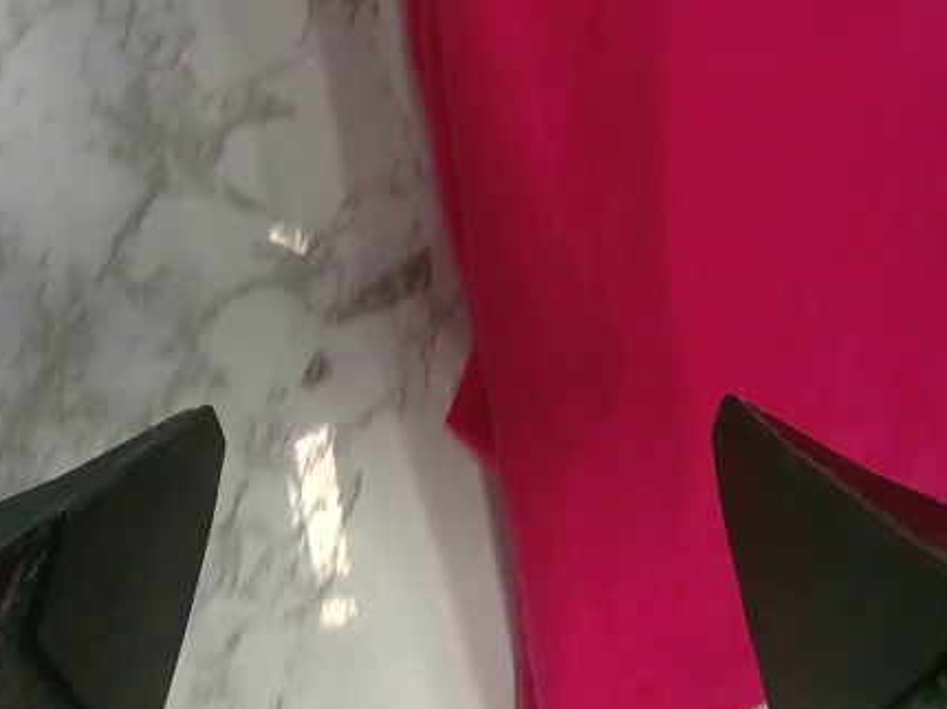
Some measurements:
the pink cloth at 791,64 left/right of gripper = Right
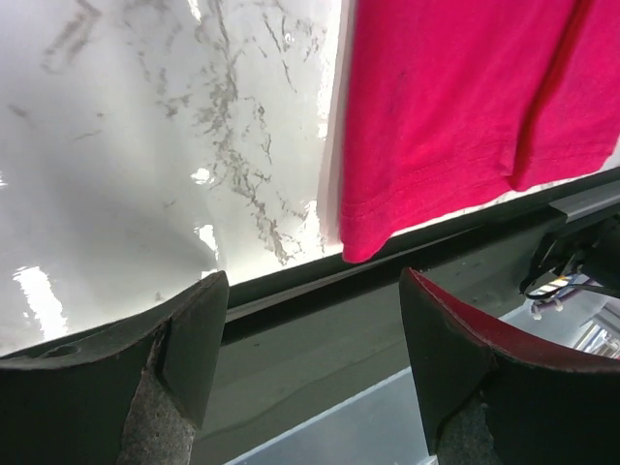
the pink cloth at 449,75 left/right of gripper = Right
